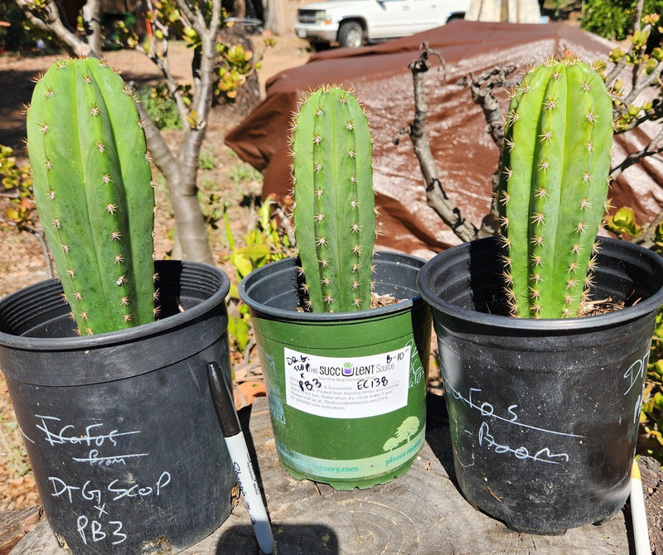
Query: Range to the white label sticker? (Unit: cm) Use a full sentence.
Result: The camera sees the white label sticker at a depth of 64.9cm.
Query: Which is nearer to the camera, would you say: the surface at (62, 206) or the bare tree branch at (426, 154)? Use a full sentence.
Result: Of the bare tree branch at (426, 154) and the surface at (62, 206), the one nearer the lens is the surface at (62, 206).
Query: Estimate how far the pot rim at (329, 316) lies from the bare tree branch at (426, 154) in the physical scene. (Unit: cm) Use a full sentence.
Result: As the crow flies, the bare tree branch at (426, 154) to the pot rim at (329, 316) is 31.6cm.
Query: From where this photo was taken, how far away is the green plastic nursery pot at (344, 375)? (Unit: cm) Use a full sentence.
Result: From the viewpoint of this photo, the green plastic nursery pot at (344, 375) is 64.6cm away.
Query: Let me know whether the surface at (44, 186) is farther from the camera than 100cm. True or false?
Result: False.
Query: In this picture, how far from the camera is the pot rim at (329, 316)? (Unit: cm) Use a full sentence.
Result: Along the camera's viewing axis, the pot rim at (329, 316) is 62.0cm out.
